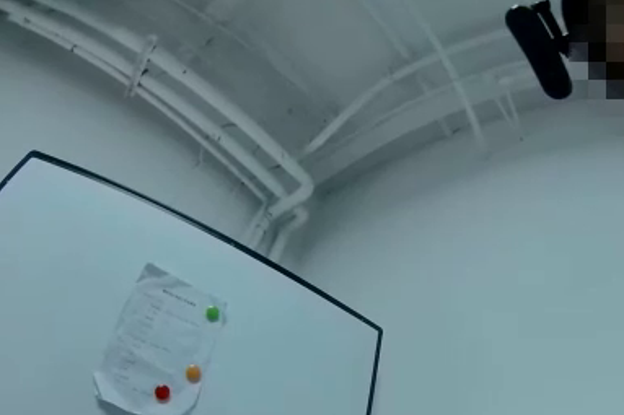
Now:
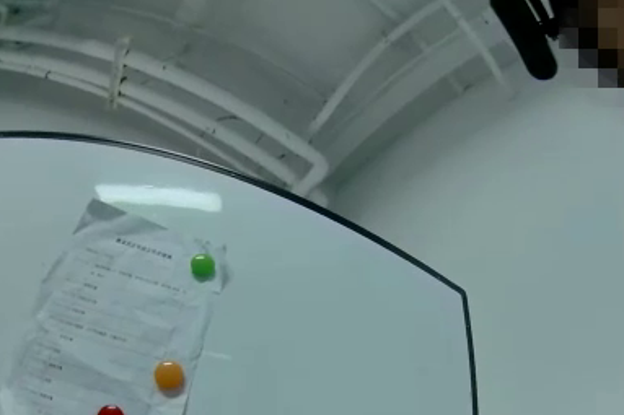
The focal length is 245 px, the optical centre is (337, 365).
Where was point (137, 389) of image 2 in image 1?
[176, 378]
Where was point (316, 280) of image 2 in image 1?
[275, 323]
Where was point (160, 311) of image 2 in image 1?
[189, 337]
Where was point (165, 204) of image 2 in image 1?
[190, 266]
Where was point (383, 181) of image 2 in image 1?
[360, 207]
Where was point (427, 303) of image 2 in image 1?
[347, 338]
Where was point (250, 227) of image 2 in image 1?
[240, 286]
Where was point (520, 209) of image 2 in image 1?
[452, 265]
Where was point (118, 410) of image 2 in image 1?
[166, 387]
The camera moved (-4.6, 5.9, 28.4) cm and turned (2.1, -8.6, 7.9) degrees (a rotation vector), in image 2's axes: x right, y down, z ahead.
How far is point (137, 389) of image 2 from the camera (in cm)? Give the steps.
In image 1: (176, 378)
Lens distortion: too large to triangulate
Depth by eye: about 21.1 cm
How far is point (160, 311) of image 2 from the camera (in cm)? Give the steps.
In image 1: (189, 337)
Lens distortion: too large to triangulate
Depth by eye: about 24.0 cm
